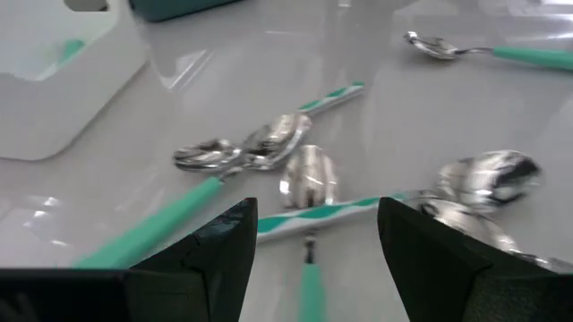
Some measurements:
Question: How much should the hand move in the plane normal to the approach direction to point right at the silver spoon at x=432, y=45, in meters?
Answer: 0.13 meters to the right / 0.07 meters up.

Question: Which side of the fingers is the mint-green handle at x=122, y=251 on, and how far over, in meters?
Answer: 0.11 meters to the left.

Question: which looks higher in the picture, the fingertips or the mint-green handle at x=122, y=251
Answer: The fingertips.

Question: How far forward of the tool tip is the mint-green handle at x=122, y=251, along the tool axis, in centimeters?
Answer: Approximately 5 centimeters.

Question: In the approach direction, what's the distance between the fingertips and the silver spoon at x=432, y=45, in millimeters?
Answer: Approximately 215 millimeters.

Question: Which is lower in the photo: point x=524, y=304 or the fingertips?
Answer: Point x=524, y=304.

